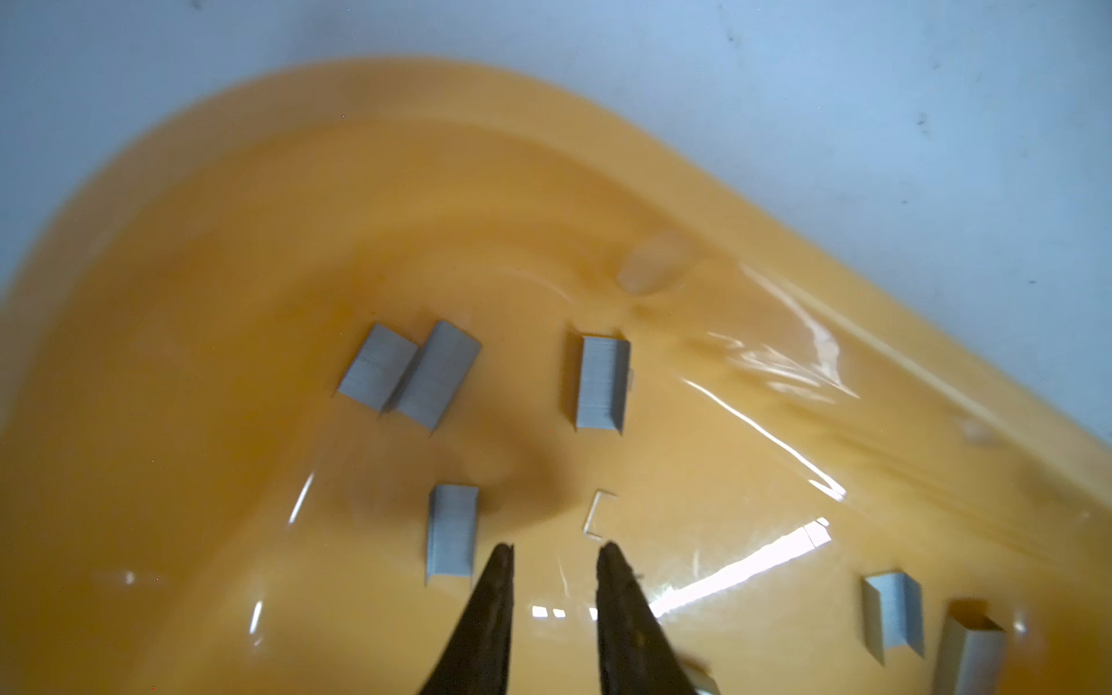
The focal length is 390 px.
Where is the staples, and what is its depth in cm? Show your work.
Pixel: (454, 529)
Opposite edges: (448, 576), (455, 484)
Size in pixels = sqrt((455 - 448)**2 + (576 - 484)**2) = 92 px
True size ~ 2.5 cm
Depth = focal length * true size / size in pixels = 390 * 2.5 / 92 = 10.6 cm
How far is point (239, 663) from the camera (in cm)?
11.2
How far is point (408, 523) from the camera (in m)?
0.110
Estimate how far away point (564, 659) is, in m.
0.116
